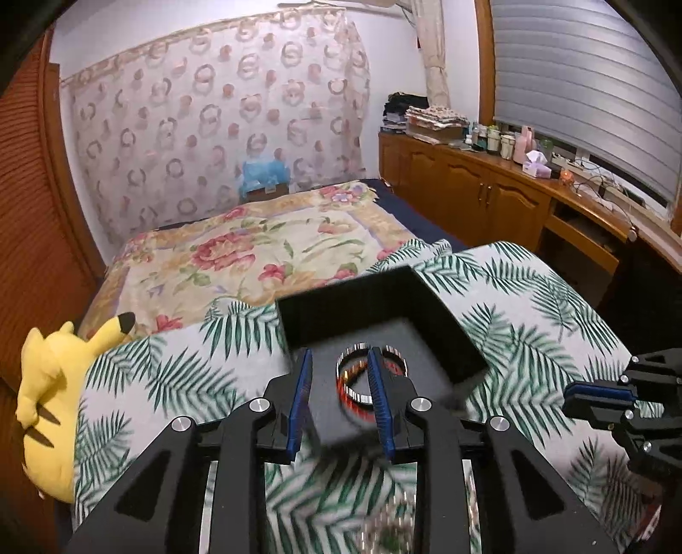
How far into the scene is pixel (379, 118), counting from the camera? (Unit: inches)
72 in
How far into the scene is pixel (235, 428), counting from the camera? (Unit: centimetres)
7 cm
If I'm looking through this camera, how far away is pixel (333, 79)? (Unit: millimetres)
1481 mm
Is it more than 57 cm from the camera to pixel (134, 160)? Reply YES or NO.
YES
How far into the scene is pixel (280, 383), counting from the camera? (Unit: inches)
4 in
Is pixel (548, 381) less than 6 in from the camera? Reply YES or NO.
NO
